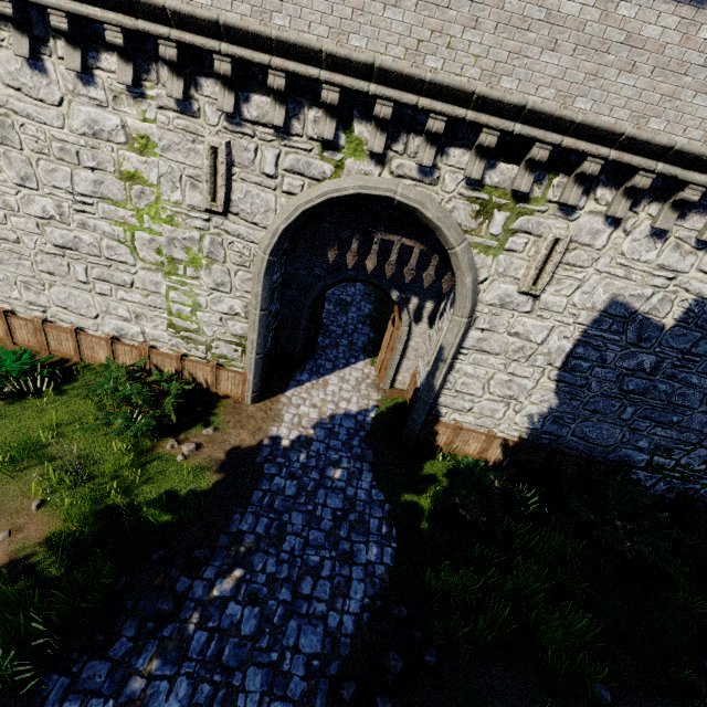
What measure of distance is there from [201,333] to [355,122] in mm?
6416

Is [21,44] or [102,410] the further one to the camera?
[102,410]

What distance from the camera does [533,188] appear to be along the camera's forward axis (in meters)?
7.15

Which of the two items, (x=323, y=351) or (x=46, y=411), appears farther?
(x=323, y=351)

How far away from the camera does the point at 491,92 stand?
601 centimetres

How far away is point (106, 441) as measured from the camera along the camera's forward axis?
8.40 m

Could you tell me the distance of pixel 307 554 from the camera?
23.8 ft

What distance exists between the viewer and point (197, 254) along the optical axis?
28.2ft

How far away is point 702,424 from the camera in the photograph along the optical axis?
31.3 ft

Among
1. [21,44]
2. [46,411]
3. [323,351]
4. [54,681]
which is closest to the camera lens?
[54,681]

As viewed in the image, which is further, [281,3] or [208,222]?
[208,222]

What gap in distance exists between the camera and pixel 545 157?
6.55 m

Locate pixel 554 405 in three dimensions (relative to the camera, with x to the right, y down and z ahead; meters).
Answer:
(5.53, 1.45, 9.74)

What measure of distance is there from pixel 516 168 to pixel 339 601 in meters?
9.05

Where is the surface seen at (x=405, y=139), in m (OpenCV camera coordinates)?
(1.03, -4.21, 6.96)

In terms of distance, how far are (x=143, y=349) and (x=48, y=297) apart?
284 centimetres

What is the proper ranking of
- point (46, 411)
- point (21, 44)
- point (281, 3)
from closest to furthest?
point (281, 3), point (21, 44), point (46, 411)

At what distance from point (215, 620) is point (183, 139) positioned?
9.16 m

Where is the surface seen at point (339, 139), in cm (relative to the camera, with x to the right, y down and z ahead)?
(-28, -428, 707)

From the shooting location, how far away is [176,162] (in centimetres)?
760

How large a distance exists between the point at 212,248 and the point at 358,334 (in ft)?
27.2

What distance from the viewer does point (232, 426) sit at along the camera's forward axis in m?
9.66

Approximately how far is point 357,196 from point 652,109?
5222mm
